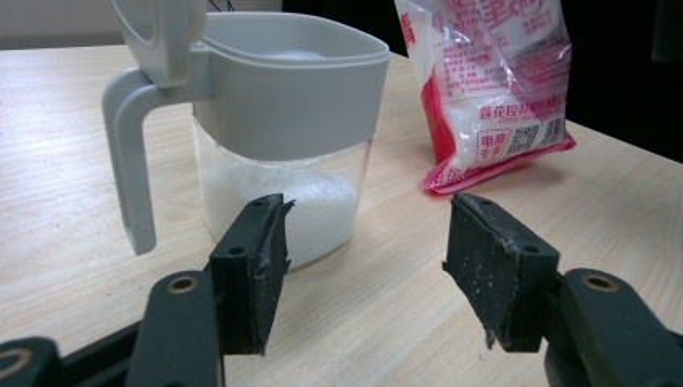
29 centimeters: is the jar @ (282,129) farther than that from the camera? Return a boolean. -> False
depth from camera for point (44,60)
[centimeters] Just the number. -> 36.0
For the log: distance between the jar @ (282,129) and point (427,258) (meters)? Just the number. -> 0.116
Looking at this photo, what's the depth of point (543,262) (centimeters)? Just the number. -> 7.0
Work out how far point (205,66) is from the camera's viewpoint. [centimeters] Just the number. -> 11.6
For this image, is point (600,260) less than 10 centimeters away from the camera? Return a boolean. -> False
